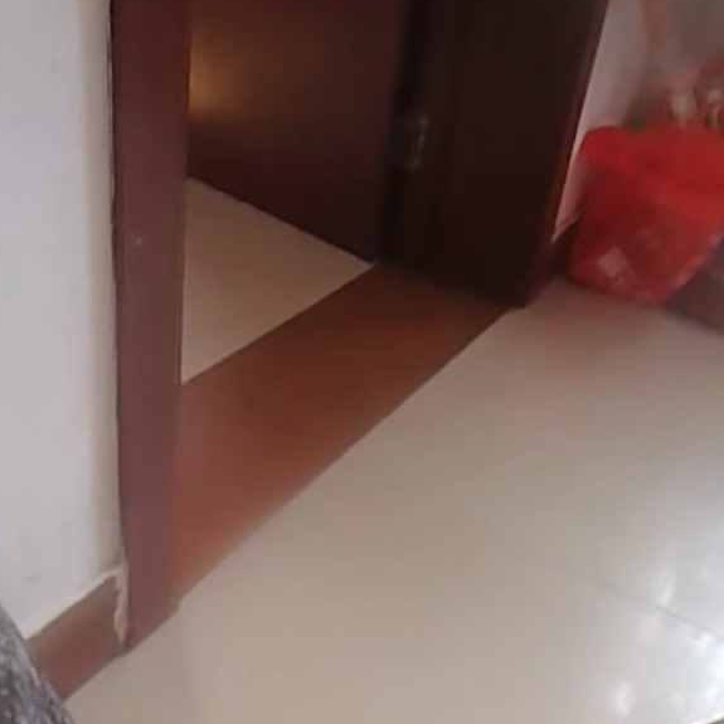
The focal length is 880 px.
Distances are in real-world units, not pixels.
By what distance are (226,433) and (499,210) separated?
90.9cm

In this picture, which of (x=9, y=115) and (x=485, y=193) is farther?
(x=485, y=193)

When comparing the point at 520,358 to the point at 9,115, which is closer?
the point at 9,115

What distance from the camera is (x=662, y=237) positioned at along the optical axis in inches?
64.52

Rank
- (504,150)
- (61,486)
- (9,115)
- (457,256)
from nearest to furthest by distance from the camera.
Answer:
(9,115), (61,486), (504,150), (457,256)

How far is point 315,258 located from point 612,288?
567mm

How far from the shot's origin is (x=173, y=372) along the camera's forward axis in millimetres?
1160

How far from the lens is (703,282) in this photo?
5.363 feet

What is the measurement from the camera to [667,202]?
160.8cm

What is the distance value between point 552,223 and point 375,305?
46.9 cm

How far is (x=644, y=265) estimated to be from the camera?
1676 millimetres

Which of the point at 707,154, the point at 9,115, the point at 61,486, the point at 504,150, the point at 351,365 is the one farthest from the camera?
the point at 504,150

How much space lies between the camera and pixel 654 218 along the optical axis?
1634mm

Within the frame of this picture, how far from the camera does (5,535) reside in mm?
671

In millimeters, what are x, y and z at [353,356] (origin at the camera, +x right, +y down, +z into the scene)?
(-14, -8, 1388)

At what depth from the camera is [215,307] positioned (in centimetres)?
163.6

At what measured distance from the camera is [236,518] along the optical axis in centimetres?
118.2

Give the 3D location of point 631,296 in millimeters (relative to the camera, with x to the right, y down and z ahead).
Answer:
(497, -122, 1654)

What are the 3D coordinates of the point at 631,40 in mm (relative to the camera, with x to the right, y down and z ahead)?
(469, -560, 1544)

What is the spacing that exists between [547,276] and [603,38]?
1.535 ft

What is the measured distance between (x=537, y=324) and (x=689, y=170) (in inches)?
15.13

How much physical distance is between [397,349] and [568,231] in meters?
0.53
